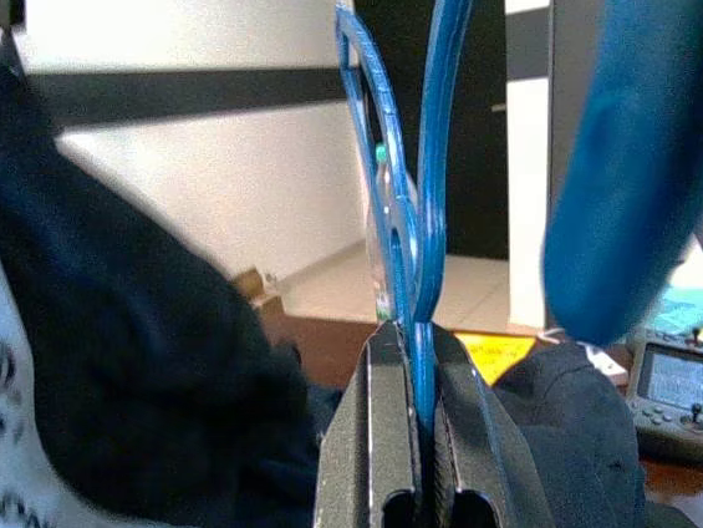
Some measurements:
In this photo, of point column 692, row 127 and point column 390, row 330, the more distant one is point column 390, row 330.
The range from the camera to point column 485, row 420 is 7.4 centimeters.
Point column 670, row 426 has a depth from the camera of 45.3 centimeters.
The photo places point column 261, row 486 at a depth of 23.9 centimeters.
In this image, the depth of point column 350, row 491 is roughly 6.7 centimeters.
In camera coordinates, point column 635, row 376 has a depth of 53.1 centimeters.
